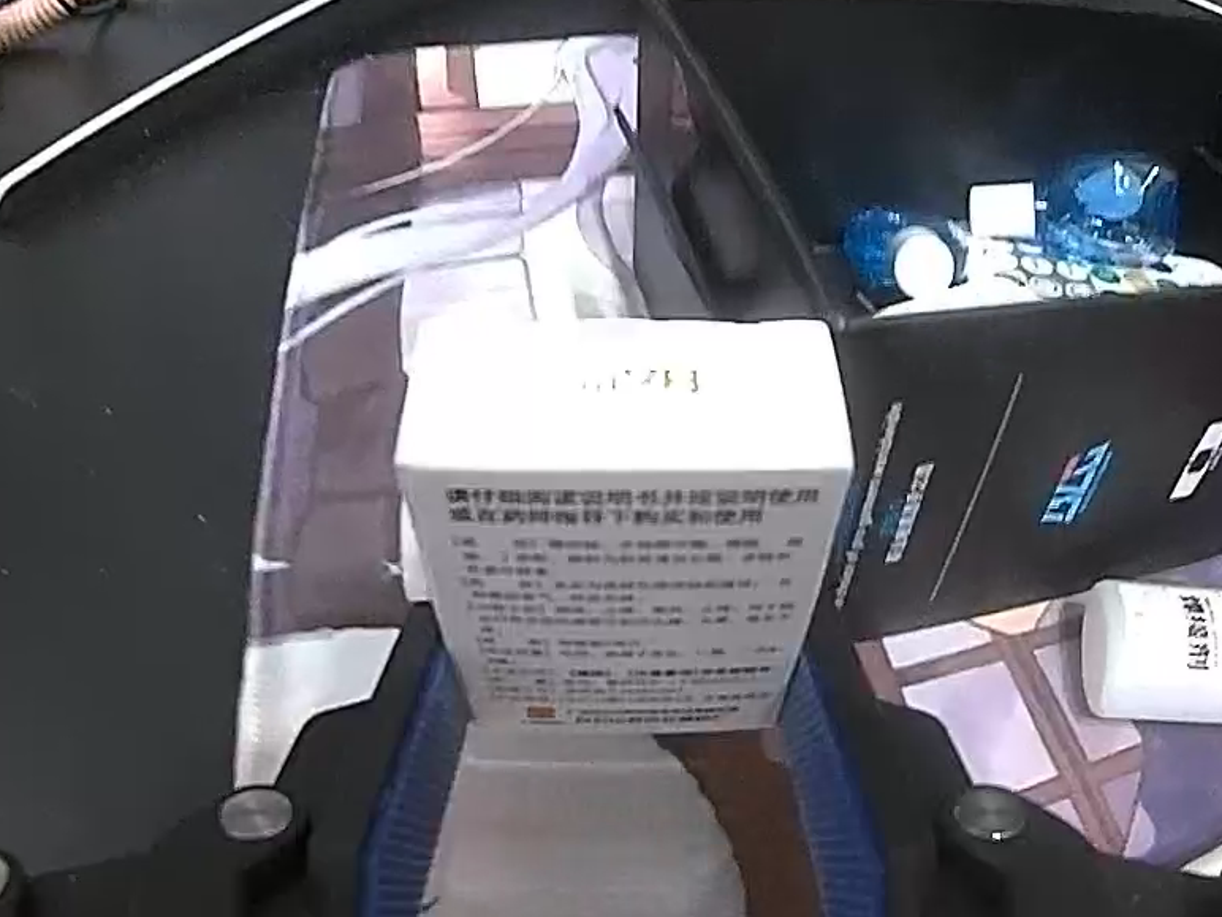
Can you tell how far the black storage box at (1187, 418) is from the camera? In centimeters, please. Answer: 13.9 cm.
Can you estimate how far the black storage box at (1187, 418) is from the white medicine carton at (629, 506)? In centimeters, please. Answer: 10.6 cm.
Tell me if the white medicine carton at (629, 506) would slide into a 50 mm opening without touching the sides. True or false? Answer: True.
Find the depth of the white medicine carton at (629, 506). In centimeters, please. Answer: 8.5 cm.
